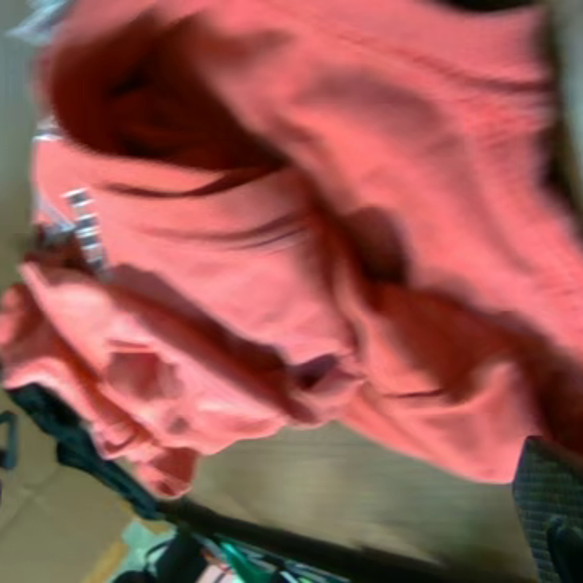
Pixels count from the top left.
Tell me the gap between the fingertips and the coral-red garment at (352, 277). About 6.9 centimeters.
